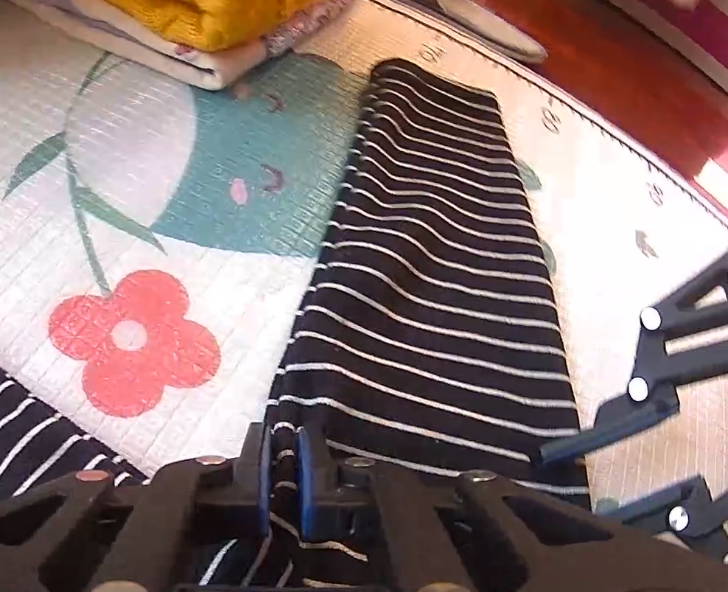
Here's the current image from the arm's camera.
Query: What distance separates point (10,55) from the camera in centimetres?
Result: Around 24.3cm
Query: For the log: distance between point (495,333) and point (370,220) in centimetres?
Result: Around 7.2cm
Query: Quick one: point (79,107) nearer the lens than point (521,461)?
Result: No
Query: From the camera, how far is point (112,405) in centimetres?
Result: Around 16.5cm
